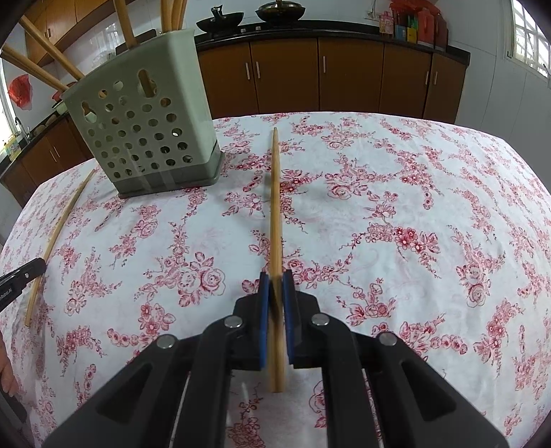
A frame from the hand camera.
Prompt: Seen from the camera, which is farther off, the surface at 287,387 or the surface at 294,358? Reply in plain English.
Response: In this photo, of the surface at 287,387 and the surface at 294,358, the more distant one is the surface at 287,387.

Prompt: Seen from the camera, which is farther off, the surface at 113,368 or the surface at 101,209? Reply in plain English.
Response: In this photo, of the surface at 113,368 and the surface at 101,209, the more distant one is the surface at 101,209.

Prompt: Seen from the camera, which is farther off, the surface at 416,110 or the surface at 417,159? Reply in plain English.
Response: In this photo, of the surface at 416,110 and the surface at 417,159, the more distant one is the surface at 416,110.

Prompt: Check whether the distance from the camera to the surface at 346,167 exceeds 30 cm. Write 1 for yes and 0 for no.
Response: 0

